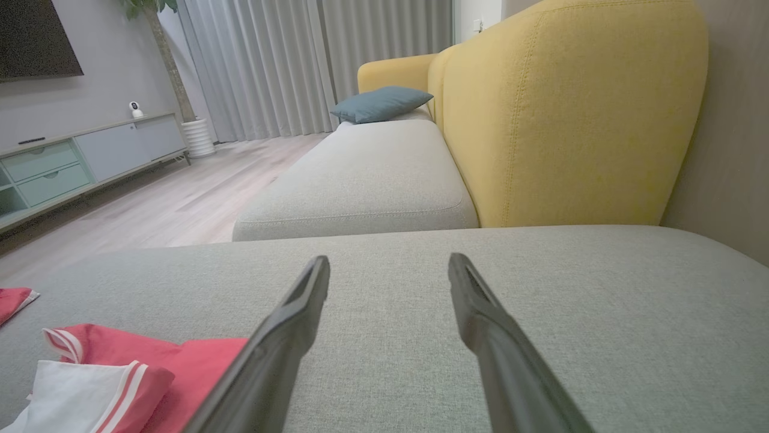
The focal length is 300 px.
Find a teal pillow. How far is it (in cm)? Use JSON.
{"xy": [375, 106], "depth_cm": 160.0}
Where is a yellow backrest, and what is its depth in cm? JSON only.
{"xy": [569, 98], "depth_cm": 43.1}
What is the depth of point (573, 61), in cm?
41.1
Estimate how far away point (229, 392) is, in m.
0.061
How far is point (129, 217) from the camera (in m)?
1.762
